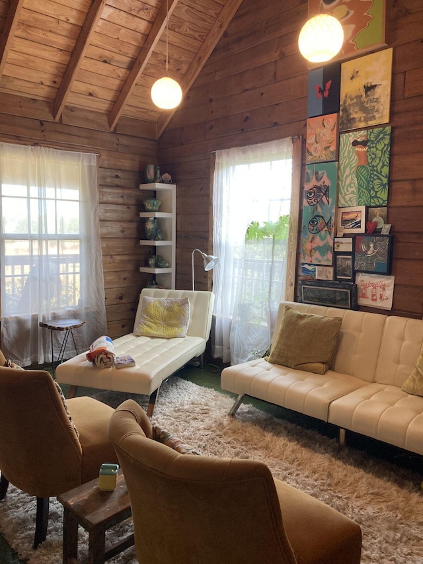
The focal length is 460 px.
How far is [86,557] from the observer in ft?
6.41

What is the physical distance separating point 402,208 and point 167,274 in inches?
107

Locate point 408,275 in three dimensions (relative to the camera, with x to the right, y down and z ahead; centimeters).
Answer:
(140, -5, 323)

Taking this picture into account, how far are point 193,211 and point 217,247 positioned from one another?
63 cm

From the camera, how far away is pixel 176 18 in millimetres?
4117

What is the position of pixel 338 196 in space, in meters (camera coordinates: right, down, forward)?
(1.00, -0.67, 3.59)

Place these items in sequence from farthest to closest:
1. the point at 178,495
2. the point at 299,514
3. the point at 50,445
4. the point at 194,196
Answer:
the point at 194,196, the point at 50,445, the point at 299,514, the point at 178,495

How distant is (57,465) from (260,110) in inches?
135

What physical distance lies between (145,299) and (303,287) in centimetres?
154

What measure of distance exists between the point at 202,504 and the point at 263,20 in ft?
13.6

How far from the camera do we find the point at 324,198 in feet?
12.0

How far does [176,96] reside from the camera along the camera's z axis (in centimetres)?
386

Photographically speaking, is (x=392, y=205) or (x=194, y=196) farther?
(x=194, y=196)

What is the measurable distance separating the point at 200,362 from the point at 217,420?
1.26 m

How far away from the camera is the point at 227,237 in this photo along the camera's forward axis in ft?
14.7

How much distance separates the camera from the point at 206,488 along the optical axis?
108 cm

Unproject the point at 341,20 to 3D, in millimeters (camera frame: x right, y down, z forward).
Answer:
(986, -1983, 3459)

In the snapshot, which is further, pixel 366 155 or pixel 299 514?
pixel 366 155

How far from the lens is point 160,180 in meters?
5.04

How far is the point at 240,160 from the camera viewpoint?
14.1 feet

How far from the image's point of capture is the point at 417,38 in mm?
3082

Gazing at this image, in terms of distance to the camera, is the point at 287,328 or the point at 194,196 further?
the point at 194,196

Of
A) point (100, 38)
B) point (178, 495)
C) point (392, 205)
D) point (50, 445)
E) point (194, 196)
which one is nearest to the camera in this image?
point (178, 495)
